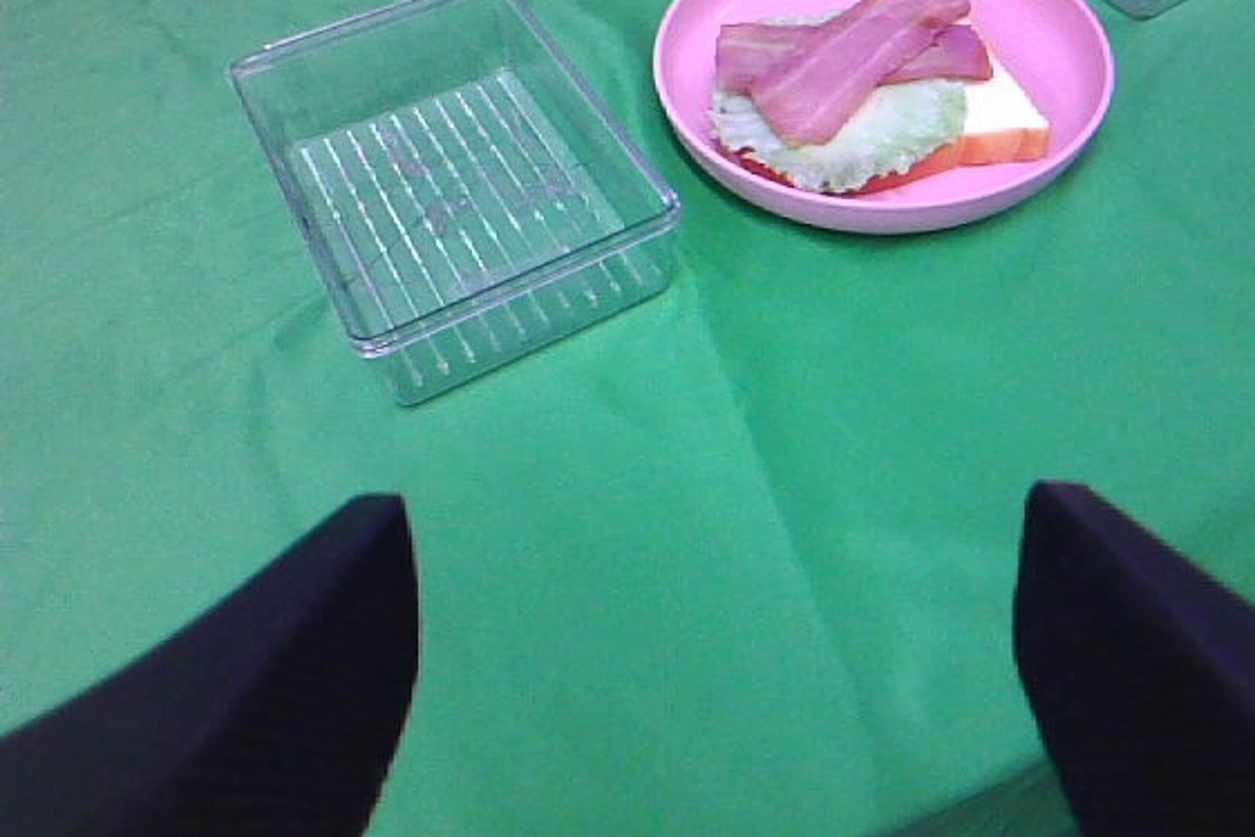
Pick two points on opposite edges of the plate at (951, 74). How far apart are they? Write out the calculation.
Real size ≈ 20.7 cm
Edge pixels: (654, 74), (1112, 74)
Apparent size = 1112 - 654 = 458 px
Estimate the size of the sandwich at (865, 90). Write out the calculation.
Real size ≈ 13.9 cm
Edge pixels: (711, 120), (1001, 64)
Apparent size = √((1001 - 711)² + (120 - 64)²) = 295 px
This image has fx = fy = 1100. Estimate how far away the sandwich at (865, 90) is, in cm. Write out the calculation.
Depth = focal length × real size / apparent size = 1100 × 13.9 / 295 = 51.8 cm
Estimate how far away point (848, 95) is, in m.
0.487
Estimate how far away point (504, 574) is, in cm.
38.2
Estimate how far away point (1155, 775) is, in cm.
9.0
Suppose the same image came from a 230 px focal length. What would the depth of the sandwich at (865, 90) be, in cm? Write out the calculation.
Depth = focal length × real size / apparent size = 230 × 13.9 / 295 = 10.8 cm
